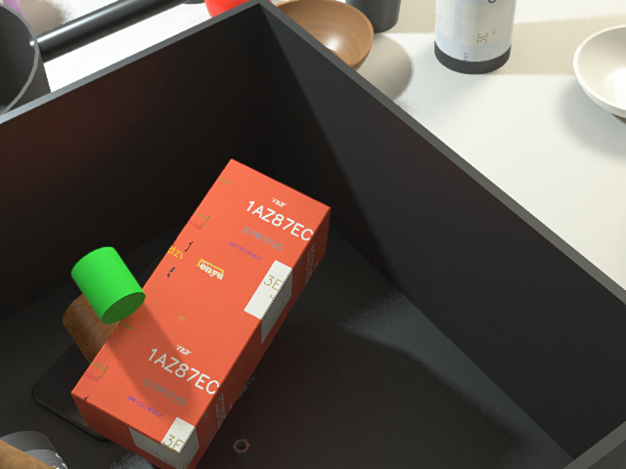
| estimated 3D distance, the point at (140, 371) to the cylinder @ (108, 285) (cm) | 5 |
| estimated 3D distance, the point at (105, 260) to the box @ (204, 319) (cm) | 7 |
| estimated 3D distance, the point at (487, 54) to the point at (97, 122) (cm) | 37 |
